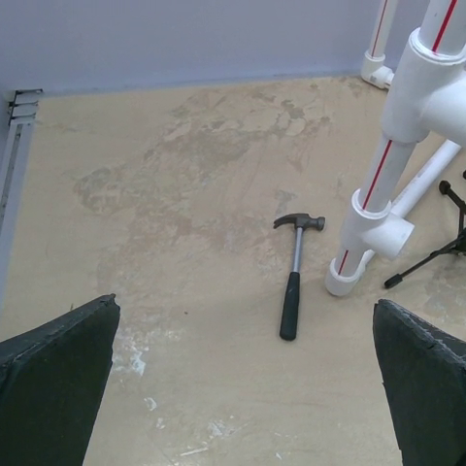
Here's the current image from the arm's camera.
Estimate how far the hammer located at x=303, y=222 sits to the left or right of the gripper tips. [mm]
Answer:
Laterally, the hammer located at x=303, y=222 lies away from the gripper tips by 53 mm right.
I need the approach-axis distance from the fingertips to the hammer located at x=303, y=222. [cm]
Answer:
The forward distance from the fingertips along the tool axis to the hammer located at x=303, y=222 is 28.8 cm.
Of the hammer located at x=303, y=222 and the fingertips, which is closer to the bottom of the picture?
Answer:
The fingertips are nearer the bottom of the picture than the hammer located at x=303, y=222.
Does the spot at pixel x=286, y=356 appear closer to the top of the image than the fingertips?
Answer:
No.
